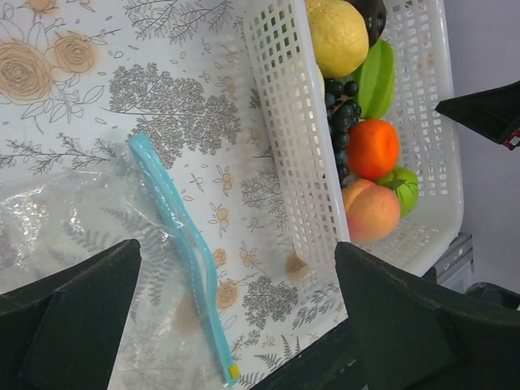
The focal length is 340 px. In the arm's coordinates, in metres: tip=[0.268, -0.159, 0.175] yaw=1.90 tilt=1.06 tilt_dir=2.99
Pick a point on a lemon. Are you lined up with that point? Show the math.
Lemon: pixel (338, 26)
Where the gripper would land if lowered straight down: (115, 232)
Error right in the image ≈ 0.184 m
Error up in the image ≈ 0.198 m
Image right, in the arm's axes = (cos(yaw), sin(yaw)) = (cos(1.90), sin(1.90)) = (-0.323, 0.946)
Image up, in the arm's axes = (-sin(yaw), cos(yaw)) = (-0.946, -0.323)
Move = error right × image right + error up × image up = 0.184 × (-0.323, 0.946) + 0.198 × (-0.946, -0.323) = (-0.247, 0.110) m
Goal = tip + move = (0.268, -0.159) + (-0.247, 0.110) = (0.021, -0.049) m
Distance to move = √((-0.247)² + 0.110²) = 0.270 m
Lined up (within 0.02 m)? 0.270 ≥ 0.02, so no
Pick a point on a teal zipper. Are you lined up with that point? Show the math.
Teal zipper: pixel (176, 218)
Where the gripper would land if lowered straight down: (115, 232)
Error right in the image ≈ 0.045 m
Error up in the image ≈ 0.011 m
Image right, in the arm's axes = (cos(yaw), sin(yaw)) = (cos(1.90), sin(1.90)) = (-0.323, 0.946)
Image up, in the arm's axes = (-sin(yaw), cos(yaw)) = (-0.946, -0.323)
Move = error right × image right + error up × image up = 0.045 × (-0.323, 0.946) + 0.011 × (-0.946, -0.323) = (-0.025, 0.039) m
Goal = tip + move = (0.268, -0.159) + (-0.025, 0.039) = (0.243, -0.120) m
Distance to move = √((-0.025)² + 0.039²) = 0.046 m
Lined up (within 0.02 m)? 0.046 ≥ 0.02, so no
